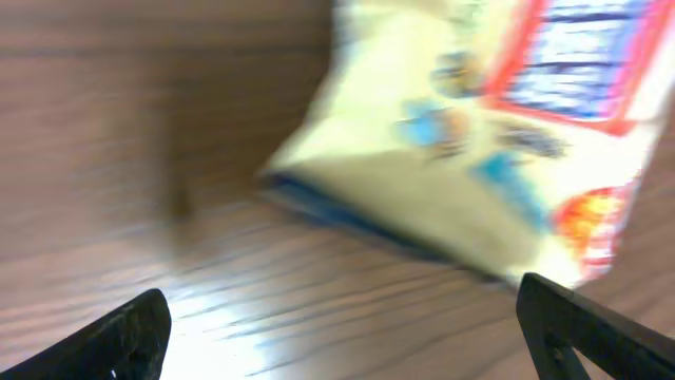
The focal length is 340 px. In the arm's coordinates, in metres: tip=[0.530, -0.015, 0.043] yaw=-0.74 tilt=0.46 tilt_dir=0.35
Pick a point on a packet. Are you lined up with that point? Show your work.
Packet: pixel (471, 144)
Where the gripper would land: (308, 269)
Gap right in the image ≈ 0.063 m
Gap up in the image ≈ 0.052 m
Image right, in the arm's axes = (cos(yaw), sin(yaw)) = (cos(-0.74), sin(-0.74)) = (0.738, -0.674)
Image up, in the arm's axes = (-sin(yaw), cos(yaw)) = (0.674, 0.738)
Move = gap right × image right + gap up × image up = 0.063 × (0.738, -0.674) + 0.052 × (0.674, 0.738) = (0.082, -0.004) m
New position = tip + move = (0.530, -0.015) + (0.082, -0.004) = (0.612, -0.019) m
Length of the move = √(0.082² + (-0.004)²) = 0.082 m
Lined up (within 0.02 m)? 0.082 ≥ 0.02, so no
